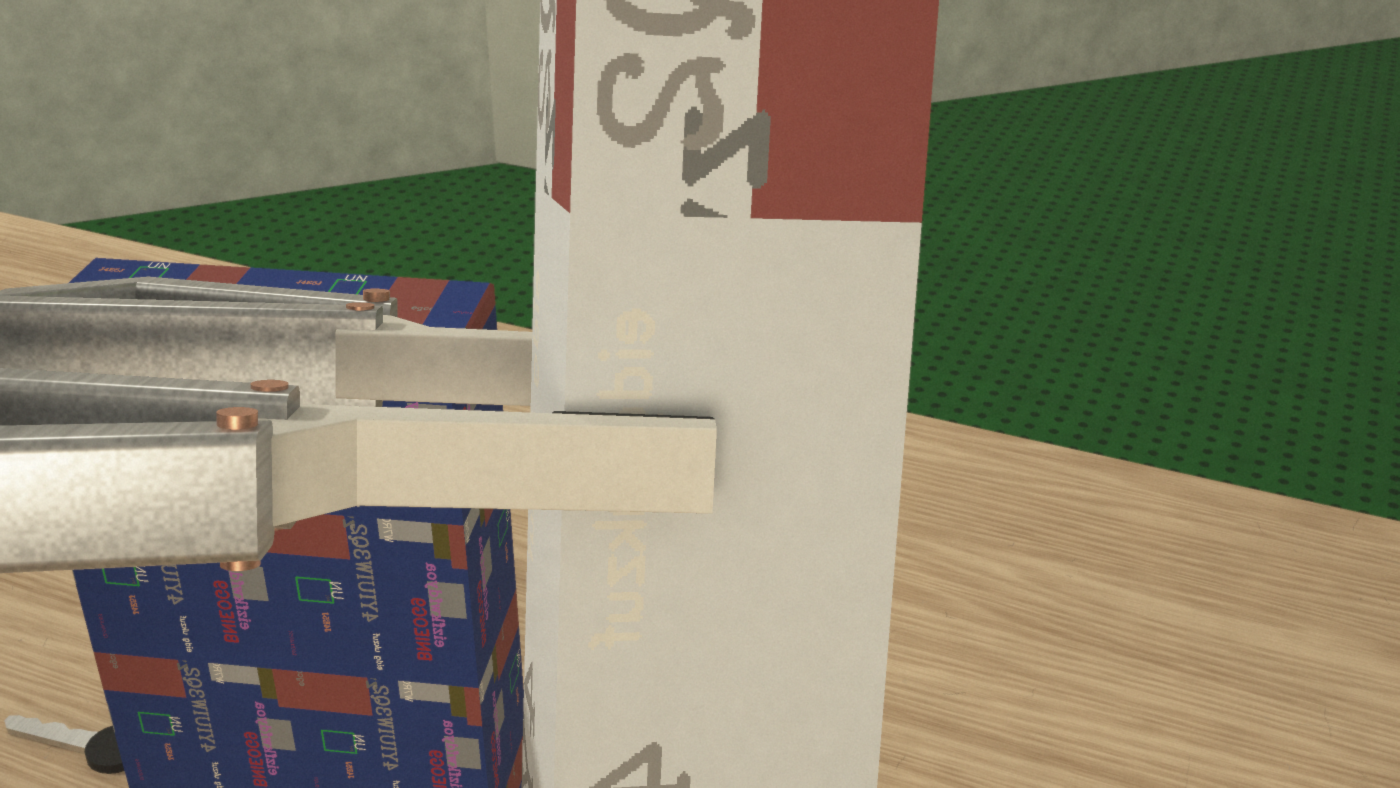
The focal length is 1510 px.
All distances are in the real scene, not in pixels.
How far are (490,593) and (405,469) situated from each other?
20.7 centimetres

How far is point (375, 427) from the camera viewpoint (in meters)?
0.185

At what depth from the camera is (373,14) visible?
2796 mm

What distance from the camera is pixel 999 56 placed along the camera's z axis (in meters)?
3.348

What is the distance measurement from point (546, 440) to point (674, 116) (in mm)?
43

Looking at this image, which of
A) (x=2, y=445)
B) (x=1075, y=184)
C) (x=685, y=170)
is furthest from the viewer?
(x=1075, y=184)

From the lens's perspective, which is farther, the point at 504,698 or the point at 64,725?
the point at 64,725

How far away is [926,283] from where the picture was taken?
8.470 ft

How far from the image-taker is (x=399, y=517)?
0.358 m

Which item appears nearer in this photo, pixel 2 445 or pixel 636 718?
pixel 2 445

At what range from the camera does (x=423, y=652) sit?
379 millimetres

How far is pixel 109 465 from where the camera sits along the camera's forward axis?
6.44 inches

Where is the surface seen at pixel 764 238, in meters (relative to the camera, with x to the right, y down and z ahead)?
(0.008, -0.020, 0.194)

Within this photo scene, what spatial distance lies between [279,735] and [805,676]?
235 millimetres

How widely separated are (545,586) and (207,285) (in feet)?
0.308

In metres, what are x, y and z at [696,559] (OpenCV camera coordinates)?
(0.000, 0.022, 0.202)

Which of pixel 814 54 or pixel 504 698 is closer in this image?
pixel 814 54

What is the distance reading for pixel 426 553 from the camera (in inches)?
14.27

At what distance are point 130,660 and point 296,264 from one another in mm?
2326

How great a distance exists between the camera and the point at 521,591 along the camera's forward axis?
562 mm

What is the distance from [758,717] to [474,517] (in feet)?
0.557

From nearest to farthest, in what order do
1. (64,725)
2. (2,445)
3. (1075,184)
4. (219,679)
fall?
(2,445)
(219,679)
(64,725)
(1075,184)

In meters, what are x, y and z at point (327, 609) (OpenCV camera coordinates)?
(-0.092, 0.054, 0.376)
